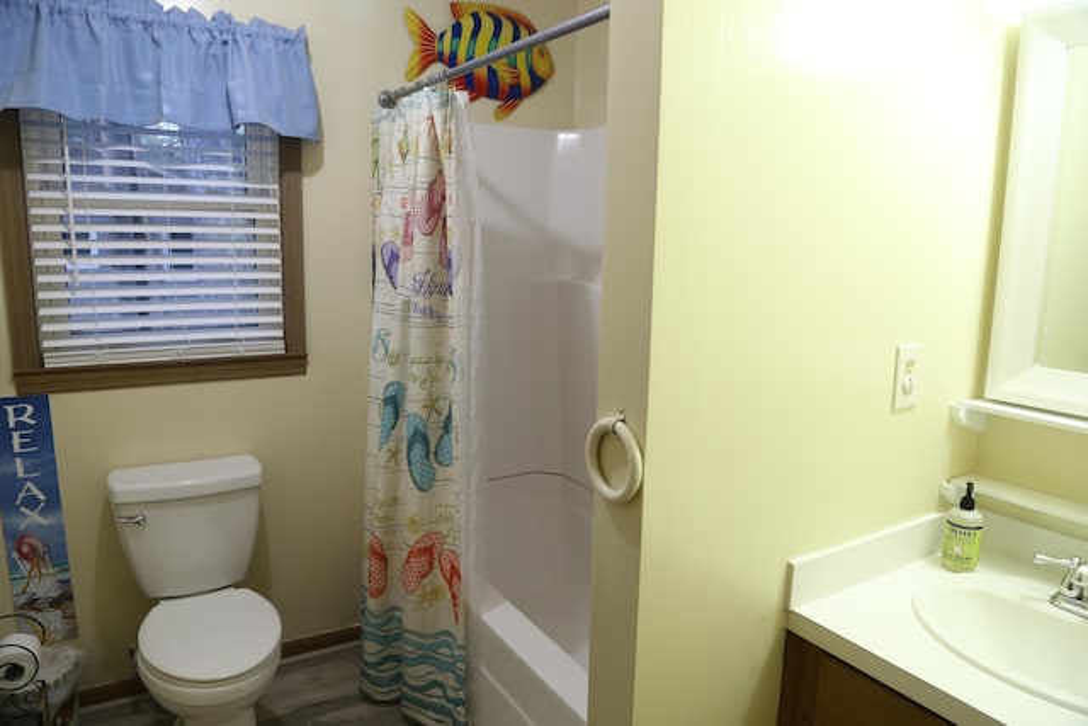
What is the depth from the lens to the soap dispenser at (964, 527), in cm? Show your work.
Edges: (971, 481), (957, 572)
True size parallel to the image plane ≈ 18.5 cm
Size in pixels = √((971 − 957)² + (572 − 481)²) = 92 px
Focal length ≈ 690 px
Depth = focal length × true size / size in pixels = 690 × 18.5 / 92 = 138.8 cm
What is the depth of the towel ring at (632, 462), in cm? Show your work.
Edges: (604, 417), (624, 503)
True size parallel to the image plane ≈ 13.4 cm
Size in pixels = √((624 − 604)² + (503 − 417)²) = 88 px
Depth = focal length × true size / size in pixels = 690 × 13.4 / 88 = 105.1 cm
